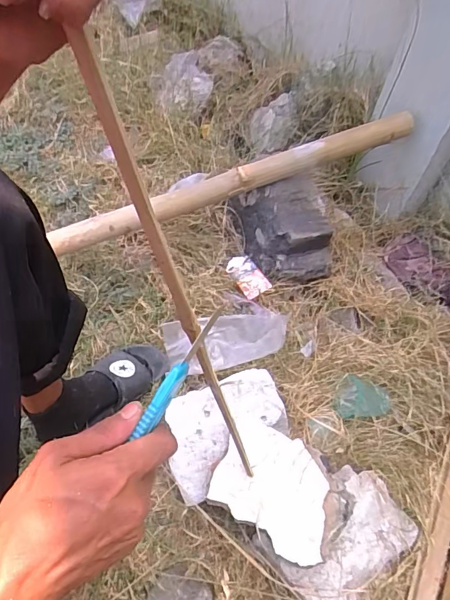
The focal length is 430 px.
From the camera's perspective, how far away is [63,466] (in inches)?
9.02

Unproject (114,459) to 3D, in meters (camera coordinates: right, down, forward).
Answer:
(-0.065, 0.094, 0.237)

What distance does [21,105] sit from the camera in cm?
118.9

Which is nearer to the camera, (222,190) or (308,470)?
(308,470)

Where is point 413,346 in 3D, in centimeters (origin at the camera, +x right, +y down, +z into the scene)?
(33.2, 8.8, 80.3)

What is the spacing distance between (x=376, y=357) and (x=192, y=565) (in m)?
0.45

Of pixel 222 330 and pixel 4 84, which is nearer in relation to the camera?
pixel 4 84

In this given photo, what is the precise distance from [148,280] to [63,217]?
0.28 meters

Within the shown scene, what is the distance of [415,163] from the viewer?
96.8cm

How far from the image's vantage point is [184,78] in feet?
3.86

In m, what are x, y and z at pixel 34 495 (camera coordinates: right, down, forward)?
(-0.106, 0.109, 0.219)

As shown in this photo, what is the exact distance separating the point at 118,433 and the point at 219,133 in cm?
88.6

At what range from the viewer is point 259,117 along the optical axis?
1.14m

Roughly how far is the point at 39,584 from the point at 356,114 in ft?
3.42

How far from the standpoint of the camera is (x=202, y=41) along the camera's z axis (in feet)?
4.67

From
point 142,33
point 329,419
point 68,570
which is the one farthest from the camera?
point 142,33

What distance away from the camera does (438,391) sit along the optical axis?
2.488 ft

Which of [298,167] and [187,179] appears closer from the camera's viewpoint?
[298,167]

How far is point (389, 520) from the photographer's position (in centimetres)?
59.3

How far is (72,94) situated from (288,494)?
1128mm

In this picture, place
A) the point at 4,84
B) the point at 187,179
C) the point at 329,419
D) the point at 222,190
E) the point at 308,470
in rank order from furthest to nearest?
1. the point at 187,179
2. the point at 222,190
3. the point at 329,419
4. the point at 308,470
5. the point at 4,84

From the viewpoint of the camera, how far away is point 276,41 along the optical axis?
4.024 ft

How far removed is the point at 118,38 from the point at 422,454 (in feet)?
4.76
